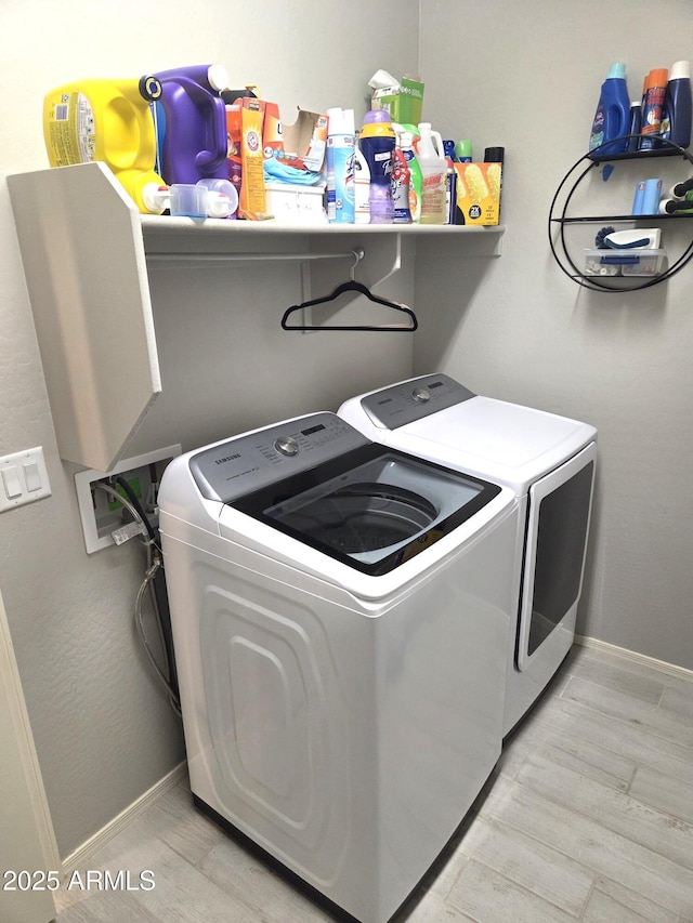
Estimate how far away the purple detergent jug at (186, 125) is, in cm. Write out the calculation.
Edges: (190, 66), (193, 184)
Real size ~ 24.3 cm
Size in the image = sqrt((193 - 190)**2 + (184 - 66)**2) = 118 px
Focal length ~ 620 px
Depth = focal length * real size / size in the image = 620 * 24.3 / 118 = 127.7 cm
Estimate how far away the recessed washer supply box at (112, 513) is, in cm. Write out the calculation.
Edges: (73, 481), (181, 451)
Real size ~ 28.4 cm
Size in the image = sqrt((181 - 73)**2 + (481 - 451)**2) = 112 px
Depth = focal length * real size / size in the image = 620 * 28.4 / 112 = 157.2 cm
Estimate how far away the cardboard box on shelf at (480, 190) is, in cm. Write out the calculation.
Edges: (477, 162), (477, 226)
Real size ~ 21.3 cm
Size in the image = 226 - 162 = 64 px
Depth = focal length * real size / size in the image = 620 * 21.3 / 64 = 206.3 cm
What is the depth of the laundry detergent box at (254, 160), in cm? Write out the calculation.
Edges: (252, 99), (252, 220)
Real size ~ 26.8 cm
Size in the image = 220 - 99 = 121 px
Depth = focal length * real size / size in the image = 620 * 26.8 / 121 = 137.3 cm
